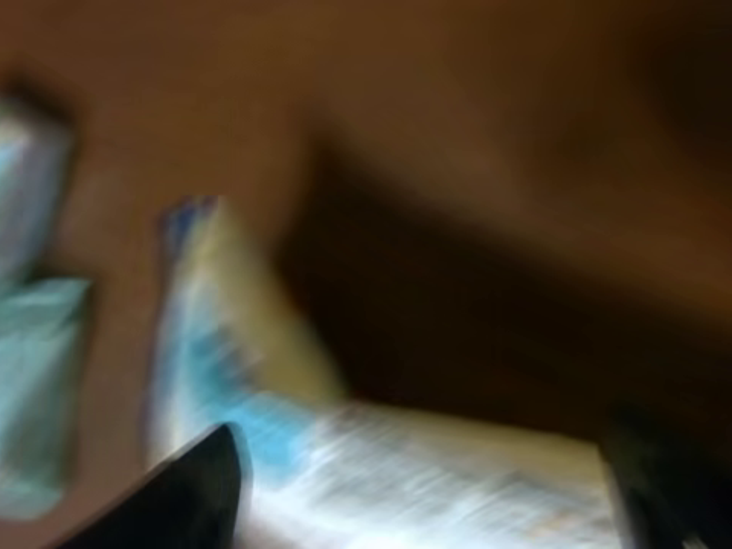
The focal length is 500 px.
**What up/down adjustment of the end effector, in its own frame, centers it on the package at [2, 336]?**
4.7 centimetres down

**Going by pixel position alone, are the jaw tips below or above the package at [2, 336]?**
below

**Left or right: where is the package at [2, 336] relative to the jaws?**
left

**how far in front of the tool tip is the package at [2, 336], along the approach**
11.7 centimetres

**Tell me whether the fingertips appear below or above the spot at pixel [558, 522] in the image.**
above

